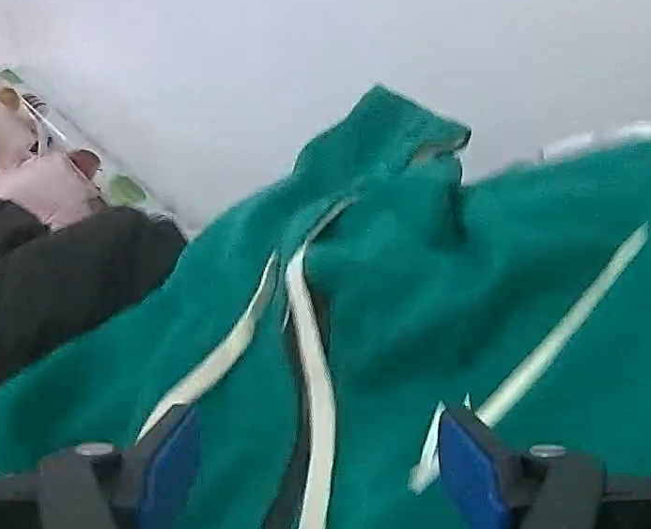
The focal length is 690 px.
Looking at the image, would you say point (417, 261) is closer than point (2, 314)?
Yes

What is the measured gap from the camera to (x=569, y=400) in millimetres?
283

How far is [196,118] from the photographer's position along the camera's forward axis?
173.7cm

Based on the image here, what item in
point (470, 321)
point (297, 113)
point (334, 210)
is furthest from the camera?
point (297, 113)

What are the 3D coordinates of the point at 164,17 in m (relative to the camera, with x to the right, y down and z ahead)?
(-0.393, -0.606, 1.607)

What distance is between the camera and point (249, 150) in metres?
1.742

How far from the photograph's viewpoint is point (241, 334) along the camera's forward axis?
428 mm

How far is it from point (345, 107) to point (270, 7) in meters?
0.294

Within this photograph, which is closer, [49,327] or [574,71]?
[49,327]

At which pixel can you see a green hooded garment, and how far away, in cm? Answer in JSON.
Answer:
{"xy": [496, 312], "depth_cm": 35.6}

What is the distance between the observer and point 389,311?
1.252ft

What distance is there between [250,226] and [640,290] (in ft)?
1.056

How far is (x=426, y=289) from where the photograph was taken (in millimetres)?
377

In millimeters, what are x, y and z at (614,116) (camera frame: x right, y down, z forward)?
(641, -329, 1430)

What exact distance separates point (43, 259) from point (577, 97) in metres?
1.228

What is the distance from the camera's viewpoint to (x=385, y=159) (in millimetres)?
586

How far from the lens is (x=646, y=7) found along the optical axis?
1284 mm

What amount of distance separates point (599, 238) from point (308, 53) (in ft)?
4.304
